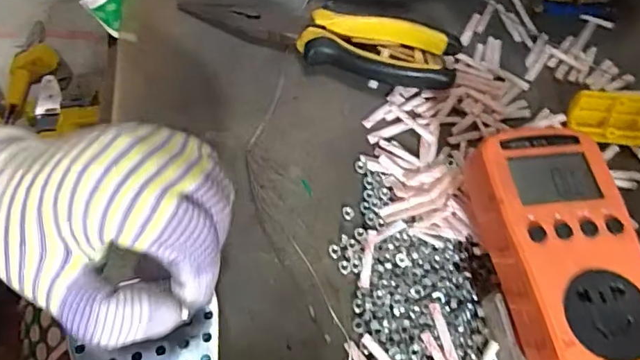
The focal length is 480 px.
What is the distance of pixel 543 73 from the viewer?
0.347m

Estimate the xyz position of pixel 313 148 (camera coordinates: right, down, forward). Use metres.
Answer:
(-0.005, -0.020, 0.309)

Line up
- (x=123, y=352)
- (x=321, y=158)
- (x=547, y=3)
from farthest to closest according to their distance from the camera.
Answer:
(x=547, y=3) > (x=321, y=158) > (x=123, y=352)

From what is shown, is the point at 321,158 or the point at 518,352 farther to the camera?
the point at 321,158

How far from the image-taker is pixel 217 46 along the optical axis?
326 millimetres

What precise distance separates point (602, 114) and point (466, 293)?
0.530ft

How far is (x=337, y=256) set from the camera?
0.925ft

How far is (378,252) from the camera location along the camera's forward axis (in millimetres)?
281

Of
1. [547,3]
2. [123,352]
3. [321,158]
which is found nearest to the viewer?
[123,352]

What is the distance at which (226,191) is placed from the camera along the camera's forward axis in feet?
0.756

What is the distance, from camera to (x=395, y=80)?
320 millimetres

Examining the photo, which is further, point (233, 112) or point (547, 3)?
point (547, 3)

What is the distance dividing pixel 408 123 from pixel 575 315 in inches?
6.04

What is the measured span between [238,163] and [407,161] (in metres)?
0.108

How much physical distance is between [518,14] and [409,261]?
220mm

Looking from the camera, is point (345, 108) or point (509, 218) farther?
point (345, 108)

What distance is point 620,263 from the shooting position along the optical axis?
0.229 metres

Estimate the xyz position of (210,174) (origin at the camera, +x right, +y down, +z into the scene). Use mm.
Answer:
(-52, -3, 226)

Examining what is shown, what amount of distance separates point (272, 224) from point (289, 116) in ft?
0.244

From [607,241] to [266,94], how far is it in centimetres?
21.2

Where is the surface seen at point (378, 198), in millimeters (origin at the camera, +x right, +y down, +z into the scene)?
(36, 11, 296)

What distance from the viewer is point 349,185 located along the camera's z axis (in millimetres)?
301

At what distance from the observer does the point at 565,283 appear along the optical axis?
220mm
